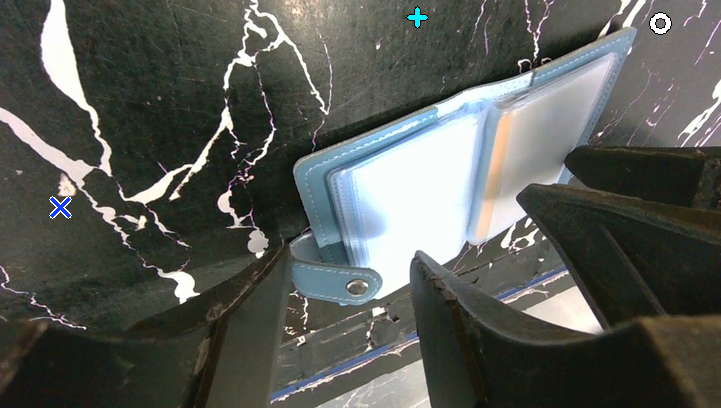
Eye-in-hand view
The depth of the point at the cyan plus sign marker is 11.4cm.
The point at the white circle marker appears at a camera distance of 16.8cm.
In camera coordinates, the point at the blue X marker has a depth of 10.5cm.
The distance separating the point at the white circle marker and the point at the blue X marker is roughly 25.0cm.
